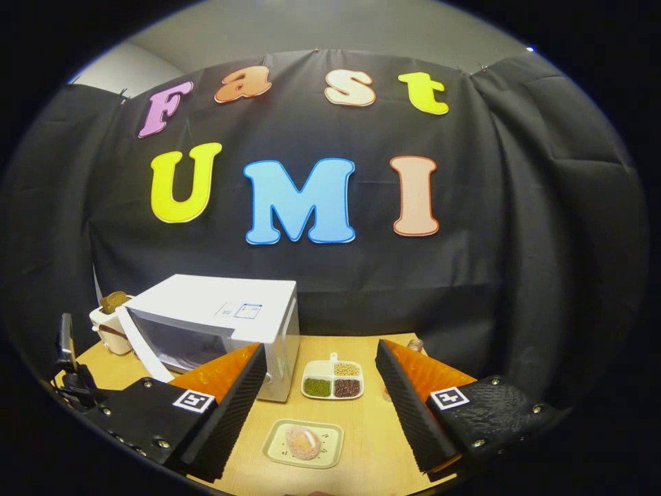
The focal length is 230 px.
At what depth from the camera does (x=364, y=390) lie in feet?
1.423

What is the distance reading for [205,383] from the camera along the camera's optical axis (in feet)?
0.255

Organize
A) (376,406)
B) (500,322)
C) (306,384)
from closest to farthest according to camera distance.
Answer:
1. (376,406)
2. (306,384)
3. (500,322)

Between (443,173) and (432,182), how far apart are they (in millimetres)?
68

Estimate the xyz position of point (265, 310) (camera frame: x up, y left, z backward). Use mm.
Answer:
(-145, 132, -422)

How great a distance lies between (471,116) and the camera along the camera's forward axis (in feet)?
1.932

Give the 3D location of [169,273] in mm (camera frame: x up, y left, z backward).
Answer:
(-103, 578, -637)

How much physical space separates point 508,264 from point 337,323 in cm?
65.2

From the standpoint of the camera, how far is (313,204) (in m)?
0.645

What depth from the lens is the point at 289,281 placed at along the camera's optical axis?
0.607 meters

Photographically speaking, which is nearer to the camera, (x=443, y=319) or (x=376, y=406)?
(x=376, y=406)

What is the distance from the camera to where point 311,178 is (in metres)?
0.634

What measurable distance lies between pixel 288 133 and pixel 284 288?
20.99 inches

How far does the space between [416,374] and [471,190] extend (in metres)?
0.773

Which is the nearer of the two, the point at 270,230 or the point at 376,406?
the point at 376,406

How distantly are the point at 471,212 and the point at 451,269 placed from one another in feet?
0.772

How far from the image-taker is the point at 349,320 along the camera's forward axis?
682 mm

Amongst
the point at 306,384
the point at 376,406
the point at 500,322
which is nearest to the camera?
the point at 376,406

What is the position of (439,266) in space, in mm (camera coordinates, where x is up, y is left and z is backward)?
(-66, -361, -664)

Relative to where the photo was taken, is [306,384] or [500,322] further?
[500,322]

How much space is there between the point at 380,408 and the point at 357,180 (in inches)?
27.66

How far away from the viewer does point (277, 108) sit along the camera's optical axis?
23.08 inches

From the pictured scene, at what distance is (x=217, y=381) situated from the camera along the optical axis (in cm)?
8.2
